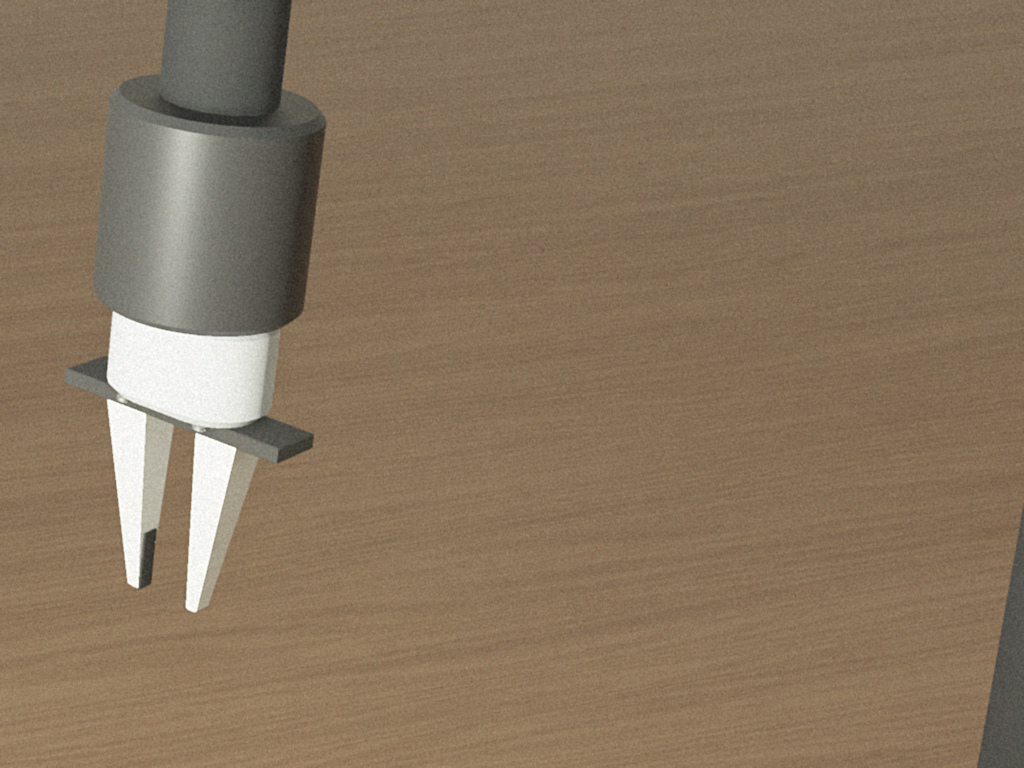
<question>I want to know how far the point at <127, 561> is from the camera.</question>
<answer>It's roughly 0.84m from the lens.</answer>
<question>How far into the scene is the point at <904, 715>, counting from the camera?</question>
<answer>Its depth is about 1.24m.</answer>
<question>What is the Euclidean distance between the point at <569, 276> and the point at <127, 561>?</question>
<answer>About 0.94m apart.</answer>
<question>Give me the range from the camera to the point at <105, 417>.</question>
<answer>About 1.55m from the camera.</answer>
